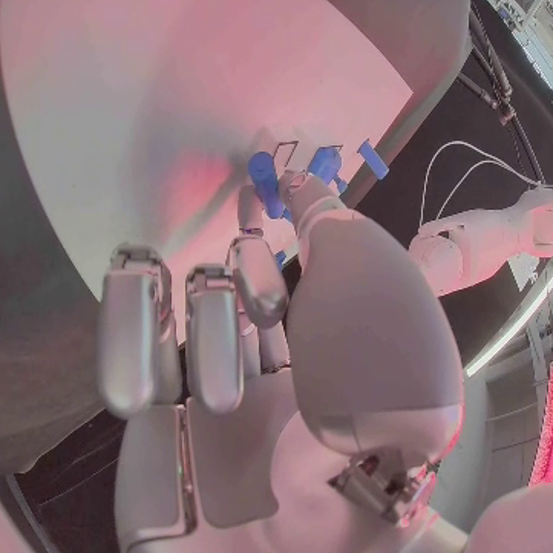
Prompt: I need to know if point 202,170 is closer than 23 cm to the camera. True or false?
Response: true

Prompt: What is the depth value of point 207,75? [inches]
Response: about 2.4 in

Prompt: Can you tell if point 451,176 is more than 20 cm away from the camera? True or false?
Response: true

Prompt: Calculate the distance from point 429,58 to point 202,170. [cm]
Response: about 31.4 cm

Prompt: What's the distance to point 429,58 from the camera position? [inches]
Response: about 6.4 in

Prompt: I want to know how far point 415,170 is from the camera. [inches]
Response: about 22.0 in

